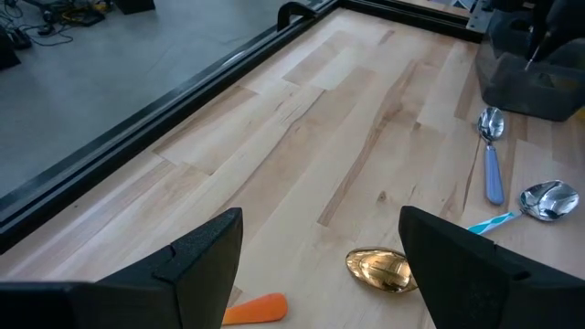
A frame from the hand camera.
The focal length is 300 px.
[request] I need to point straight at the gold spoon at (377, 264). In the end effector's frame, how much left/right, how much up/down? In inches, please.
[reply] Right by 2.5 in, down by 4.8 in
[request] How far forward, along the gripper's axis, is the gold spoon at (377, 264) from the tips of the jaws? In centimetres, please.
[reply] About 12.9 cm
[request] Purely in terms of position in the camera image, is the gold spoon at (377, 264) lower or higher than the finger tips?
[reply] Lower
